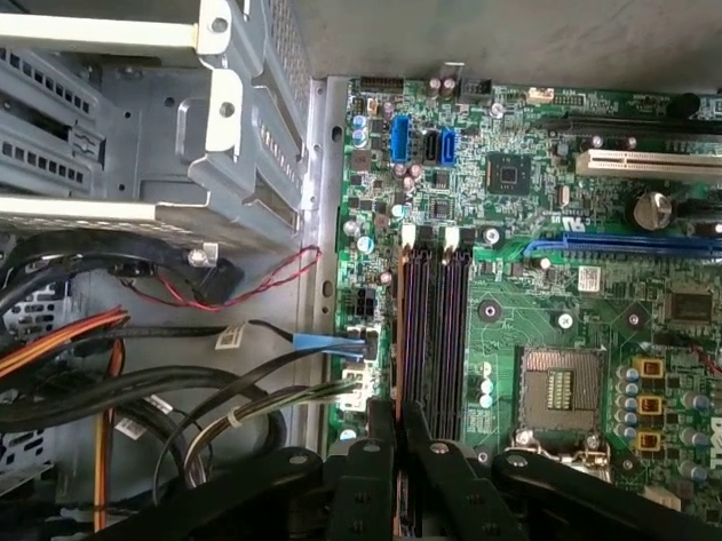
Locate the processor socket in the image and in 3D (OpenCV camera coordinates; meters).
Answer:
(558, 392), at (0.102, 0.063, 0.230)

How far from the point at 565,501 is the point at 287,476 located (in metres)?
0.058

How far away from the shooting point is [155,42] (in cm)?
9.8

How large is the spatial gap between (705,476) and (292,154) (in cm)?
25.4

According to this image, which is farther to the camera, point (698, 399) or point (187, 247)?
point (698, 399)

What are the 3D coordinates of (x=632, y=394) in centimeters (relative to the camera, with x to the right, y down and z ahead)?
(13.6, 6.2, 22.3)

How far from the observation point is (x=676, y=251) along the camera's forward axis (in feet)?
0.735

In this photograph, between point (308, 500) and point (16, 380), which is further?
point (16, 380)

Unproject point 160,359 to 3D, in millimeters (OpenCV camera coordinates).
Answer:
(-109, 48, 244)

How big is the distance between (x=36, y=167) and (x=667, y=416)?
0.326m

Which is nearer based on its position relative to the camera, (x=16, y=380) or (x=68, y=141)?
(x=16, y=380)

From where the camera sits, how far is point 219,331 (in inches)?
9.55

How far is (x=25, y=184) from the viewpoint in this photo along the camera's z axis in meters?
0.192

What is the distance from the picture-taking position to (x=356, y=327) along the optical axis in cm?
22.6

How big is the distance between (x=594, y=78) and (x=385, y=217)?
128 mm

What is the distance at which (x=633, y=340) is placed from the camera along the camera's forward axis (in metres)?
0.232

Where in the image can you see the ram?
(397, 340)

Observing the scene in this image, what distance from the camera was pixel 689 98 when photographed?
0.746 ft

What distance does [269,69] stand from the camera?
149 mm

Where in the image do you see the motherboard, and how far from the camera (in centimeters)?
(593, 281), 23.3 centimeters
